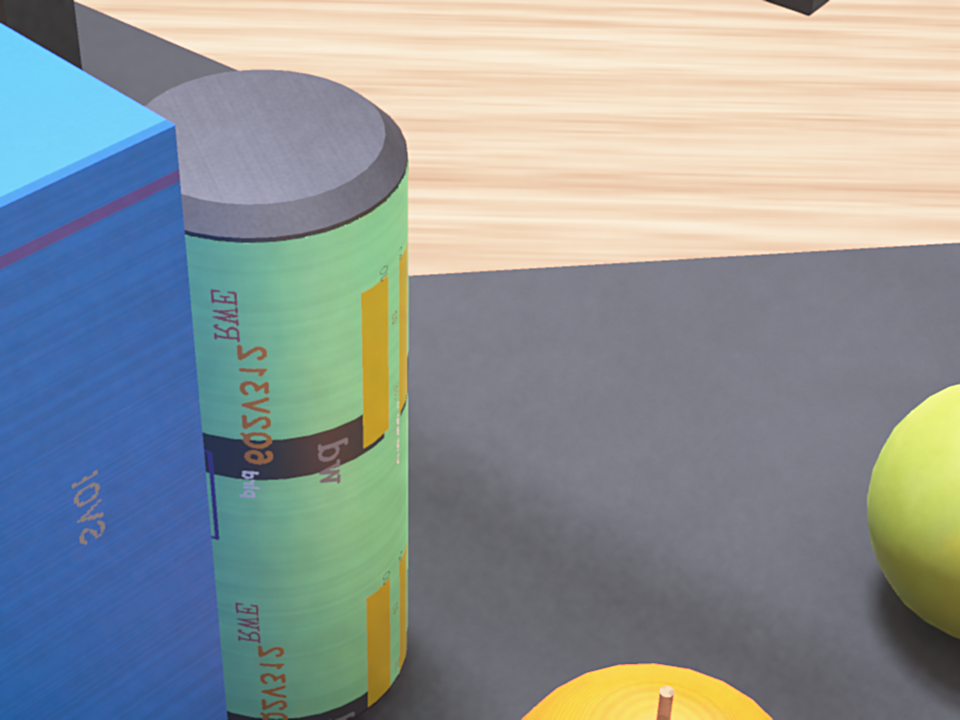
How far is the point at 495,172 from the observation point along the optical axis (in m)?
0.569

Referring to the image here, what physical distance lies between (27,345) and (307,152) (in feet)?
0.319

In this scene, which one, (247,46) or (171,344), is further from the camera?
(247,46)

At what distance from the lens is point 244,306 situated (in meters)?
0.318

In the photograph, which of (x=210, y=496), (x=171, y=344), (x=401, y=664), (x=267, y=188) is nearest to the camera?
(x=171, y=344)

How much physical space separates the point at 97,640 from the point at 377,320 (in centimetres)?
8.6

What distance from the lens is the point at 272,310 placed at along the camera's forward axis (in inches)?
12.57

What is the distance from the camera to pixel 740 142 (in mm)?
586

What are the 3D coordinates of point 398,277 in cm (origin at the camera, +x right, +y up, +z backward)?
(-1.5, 1.5, -33.6)

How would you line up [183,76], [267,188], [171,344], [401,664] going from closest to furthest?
[171,344] → [267,188] → [401,664] → [183,76]

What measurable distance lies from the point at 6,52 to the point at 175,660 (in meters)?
0.098

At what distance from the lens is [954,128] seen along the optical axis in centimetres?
59.6

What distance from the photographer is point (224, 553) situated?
0.356m

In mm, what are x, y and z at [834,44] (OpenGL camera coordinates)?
(121, 108, -638)

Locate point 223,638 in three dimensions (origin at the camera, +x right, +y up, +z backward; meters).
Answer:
(-0.051, -0.055, -0.372)

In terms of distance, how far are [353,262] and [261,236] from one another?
19mm

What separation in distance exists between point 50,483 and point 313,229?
78 millimetres

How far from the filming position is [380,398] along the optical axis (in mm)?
346

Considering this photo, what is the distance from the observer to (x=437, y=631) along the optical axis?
1.371ft

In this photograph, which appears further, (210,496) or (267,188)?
(210,496)

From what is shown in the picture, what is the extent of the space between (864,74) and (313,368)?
34.6cm

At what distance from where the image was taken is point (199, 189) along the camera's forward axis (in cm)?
31.3

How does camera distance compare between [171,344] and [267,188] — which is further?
[267,188]
